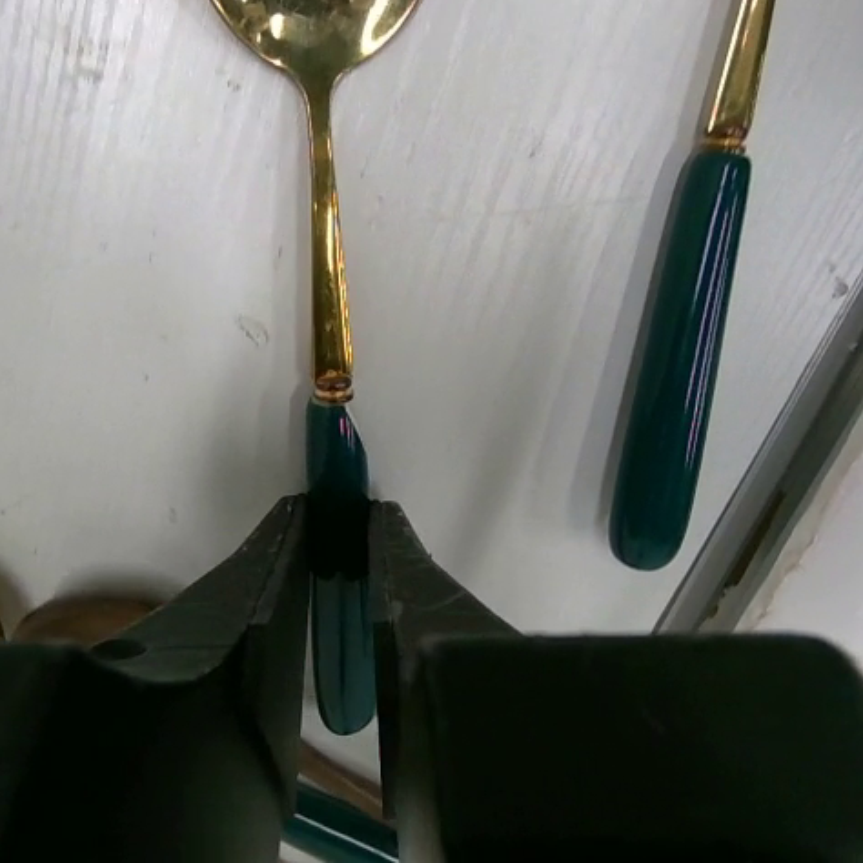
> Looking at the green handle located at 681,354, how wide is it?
1.3 centimeters.
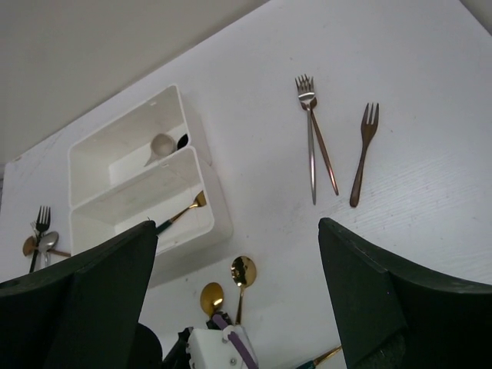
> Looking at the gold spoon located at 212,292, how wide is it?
4.4 centimeters.
